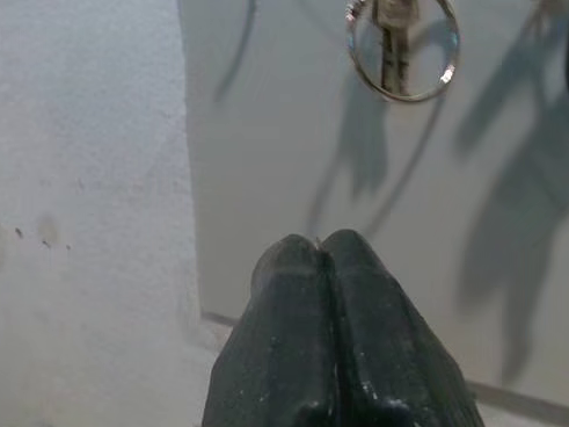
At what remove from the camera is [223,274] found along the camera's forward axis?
245mm

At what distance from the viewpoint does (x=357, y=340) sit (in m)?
0.064

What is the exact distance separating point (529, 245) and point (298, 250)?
0.109 metres

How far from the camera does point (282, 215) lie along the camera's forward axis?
21.2cm

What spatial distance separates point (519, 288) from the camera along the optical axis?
0.538 feet

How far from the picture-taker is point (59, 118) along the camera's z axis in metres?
0.297

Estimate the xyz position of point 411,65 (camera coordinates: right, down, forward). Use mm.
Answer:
(44, -51, 165)

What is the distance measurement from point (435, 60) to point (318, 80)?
46mm

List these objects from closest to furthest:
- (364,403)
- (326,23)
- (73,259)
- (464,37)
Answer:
(364,403) → (464,37) → (326,23) → (73,259)

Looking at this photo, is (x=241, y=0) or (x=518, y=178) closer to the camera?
(x=518, y=178)

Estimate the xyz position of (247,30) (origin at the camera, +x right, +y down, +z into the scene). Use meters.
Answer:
(-0.016, -0.078, 0.202)

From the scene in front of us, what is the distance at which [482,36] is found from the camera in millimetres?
151

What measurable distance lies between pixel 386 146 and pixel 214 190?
0.094 metres

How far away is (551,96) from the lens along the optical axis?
14.5 centimetres

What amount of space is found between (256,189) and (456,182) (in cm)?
9.0

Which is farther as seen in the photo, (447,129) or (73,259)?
(73,259)

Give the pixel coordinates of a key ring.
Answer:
[403,35]

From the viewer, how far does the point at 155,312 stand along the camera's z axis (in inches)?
11.37
